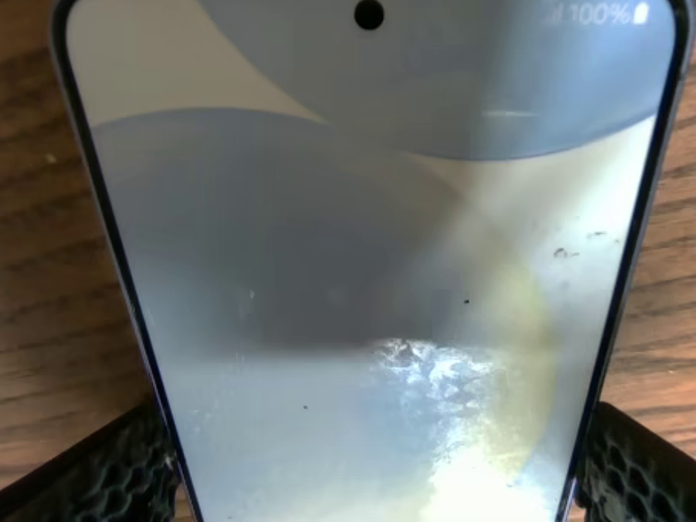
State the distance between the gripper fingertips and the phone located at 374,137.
5.8 cm

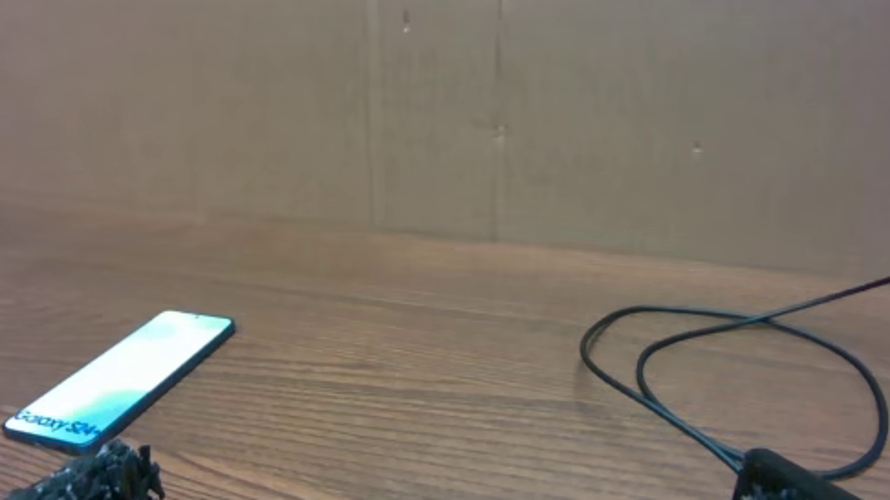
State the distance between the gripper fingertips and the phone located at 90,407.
39.4 cm

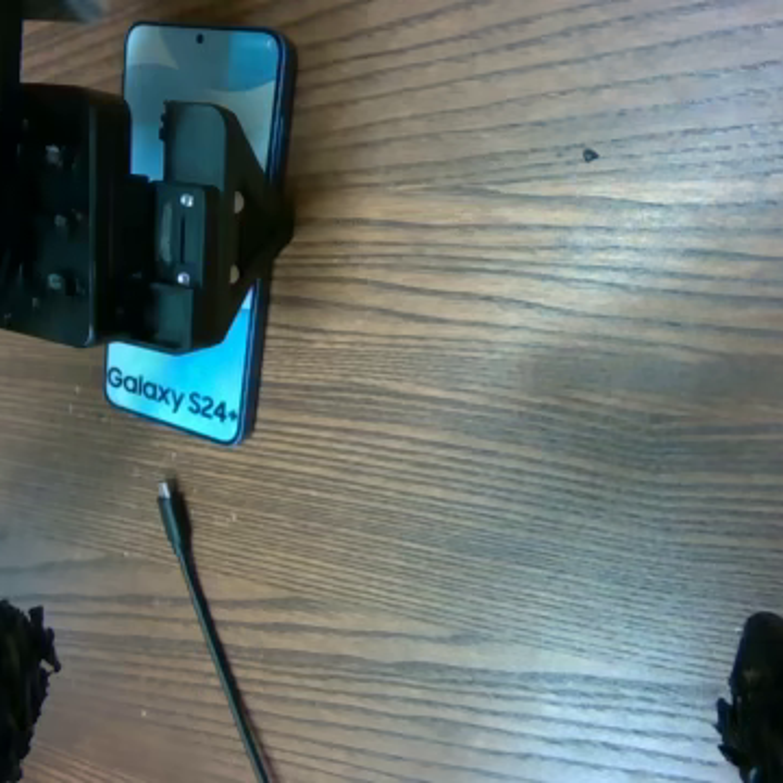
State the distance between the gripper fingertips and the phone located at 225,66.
23.3 cm

